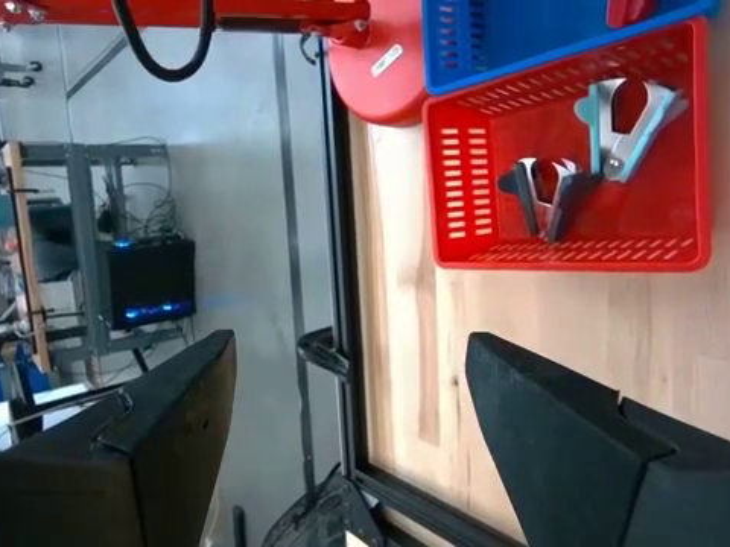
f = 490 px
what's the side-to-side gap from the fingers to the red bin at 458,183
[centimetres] Right by 9.3 centimetres.
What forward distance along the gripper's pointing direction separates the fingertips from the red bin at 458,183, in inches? 9.8 inches.
